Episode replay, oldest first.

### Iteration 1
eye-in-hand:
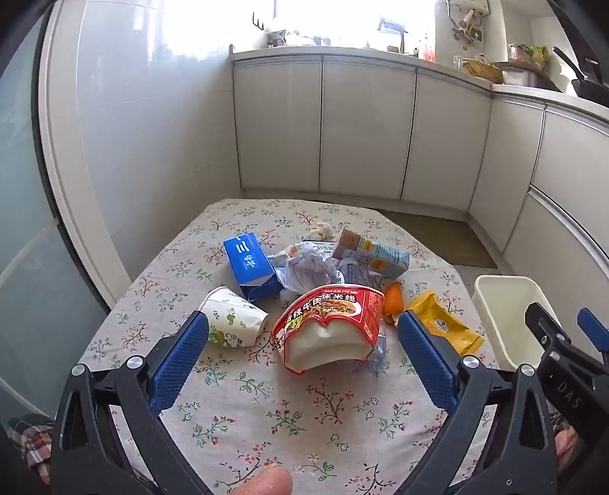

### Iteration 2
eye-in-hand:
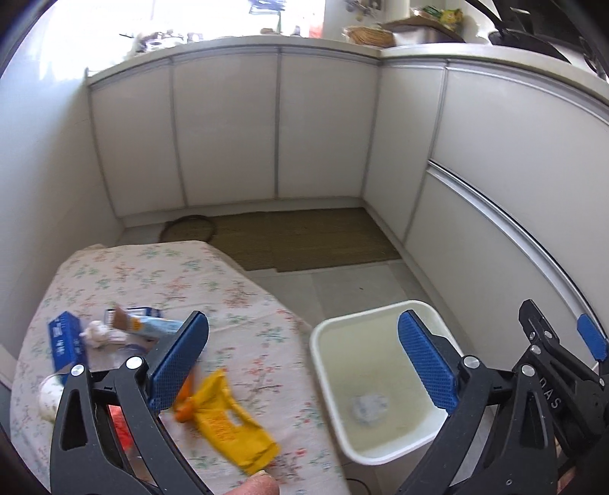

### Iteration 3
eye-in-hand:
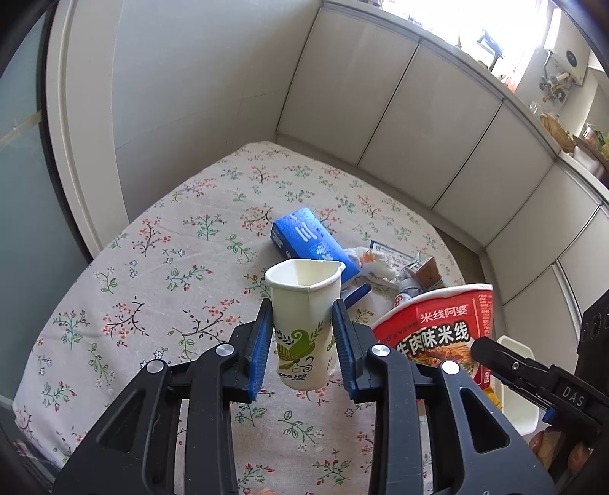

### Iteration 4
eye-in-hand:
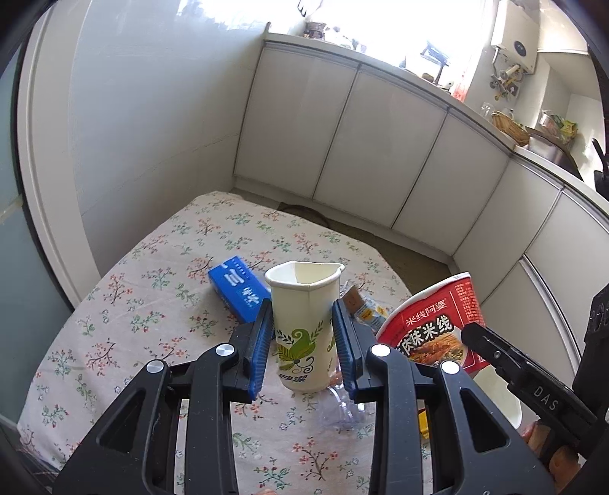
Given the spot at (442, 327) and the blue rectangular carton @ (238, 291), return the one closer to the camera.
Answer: spot at (442, 327)
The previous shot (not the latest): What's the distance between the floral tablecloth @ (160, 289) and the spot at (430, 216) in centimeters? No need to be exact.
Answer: 109
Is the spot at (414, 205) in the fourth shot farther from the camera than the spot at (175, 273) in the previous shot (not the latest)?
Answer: yes
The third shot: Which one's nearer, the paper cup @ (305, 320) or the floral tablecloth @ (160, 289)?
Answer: paper cup
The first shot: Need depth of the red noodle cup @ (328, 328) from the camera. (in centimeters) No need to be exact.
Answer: 21
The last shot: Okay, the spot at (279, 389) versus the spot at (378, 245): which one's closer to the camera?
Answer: spot at (279, 389)
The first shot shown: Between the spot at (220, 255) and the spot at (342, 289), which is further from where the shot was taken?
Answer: spot at (220, 255)
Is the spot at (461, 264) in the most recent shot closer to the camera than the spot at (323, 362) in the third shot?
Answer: no
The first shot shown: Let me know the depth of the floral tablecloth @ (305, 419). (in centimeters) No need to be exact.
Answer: 20
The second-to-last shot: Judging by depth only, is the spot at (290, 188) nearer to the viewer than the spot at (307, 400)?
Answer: no
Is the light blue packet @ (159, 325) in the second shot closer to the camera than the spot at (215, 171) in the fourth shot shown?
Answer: yes
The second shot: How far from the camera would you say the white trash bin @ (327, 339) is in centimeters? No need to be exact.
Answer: 33
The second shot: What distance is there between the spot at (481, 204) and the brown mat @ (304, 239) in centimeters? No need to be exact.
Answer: 64
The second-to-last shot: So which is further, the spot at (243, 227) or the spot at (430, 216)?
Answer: spot at (430, 216)
